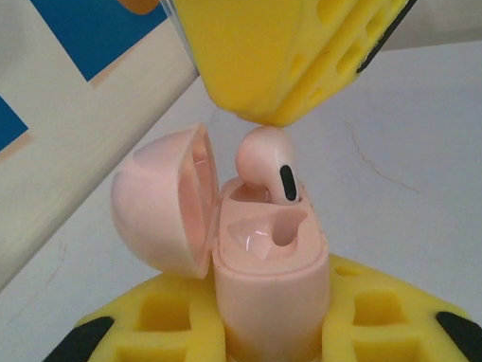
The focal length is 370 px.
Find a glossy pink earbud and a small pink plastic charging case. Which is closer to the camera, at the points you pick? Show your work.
Glossy pink earbud: at (264, 158), depth ≈ 7.7 cm
Small pink plastic charging case: at (271, 290), depth ≈ 5.7 cm
Compare the depths: 5.7 < 7.7
Answer: small pink plastic charging case
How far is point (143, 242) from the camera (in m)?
0.062
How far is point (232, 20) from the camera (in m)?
0.068
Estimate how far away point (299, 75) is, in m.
0.075
